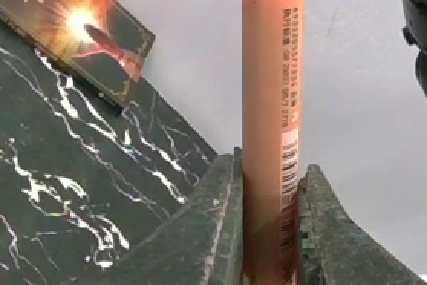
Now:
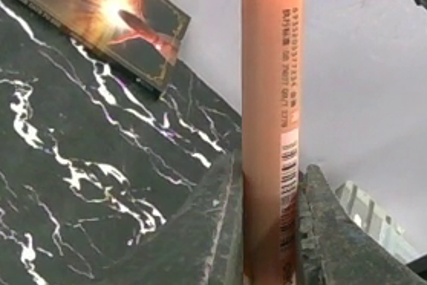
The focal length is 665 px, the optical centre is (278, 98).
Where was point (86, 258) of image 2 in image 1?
[42, 272]
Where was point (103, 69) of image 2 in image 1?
[66, 82]
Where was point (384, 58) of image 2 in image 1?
[346, 87]
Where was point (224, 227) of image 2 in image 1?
on the gripper
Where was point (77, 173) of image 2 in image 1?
[36, 186]
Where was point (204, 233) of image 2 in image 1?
on the gripper
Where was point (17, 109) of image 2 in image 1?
out of view
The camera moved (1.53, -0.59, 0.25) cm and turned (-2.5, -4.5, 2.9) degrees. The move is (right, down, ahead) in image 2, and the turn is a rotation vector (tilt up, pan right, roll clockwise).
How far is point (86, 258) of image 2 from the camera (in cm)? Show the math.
Same point in image 1: (42, 272)
Lens distortion: small
Without the rotation = (42, 272) rotated by (2.5, 4.5, -2.9) degrees = (109, 248)
Disparity in x = 109 - 86 = 23 px
Pixels from centre = 109 - 278 = -169 px
Depth = (focal length × move right - pixels from centre × move ahead) / disparity = (665 × 1.53 - (-169) × 0.25) / 23 = (1017.45 - (-42.25)) / 23 = 1059.7 / 23 = 46.1 cm
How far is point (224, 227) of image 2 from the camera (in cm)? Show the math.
Same point in image 1: it moves with the camera, so can't triangulate
Depth by eye ≈ 10.3 cm
